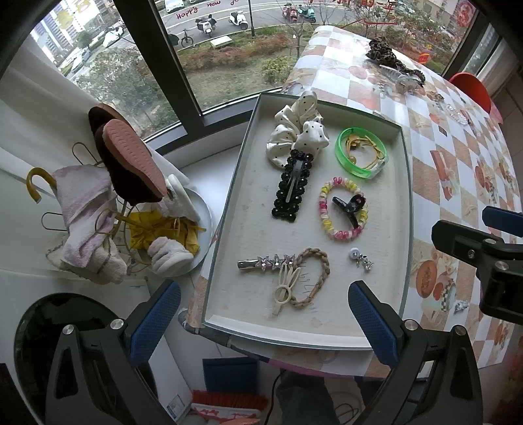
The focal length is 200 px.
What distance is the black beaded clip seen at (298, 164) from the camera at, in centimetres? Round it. 22 centimetres, roughly.
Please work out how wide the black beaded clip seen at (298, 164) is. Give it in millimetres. Just about 28 millimetres.
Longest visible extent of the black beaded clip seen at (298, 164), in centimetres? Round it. Approximately 8 centimetres.
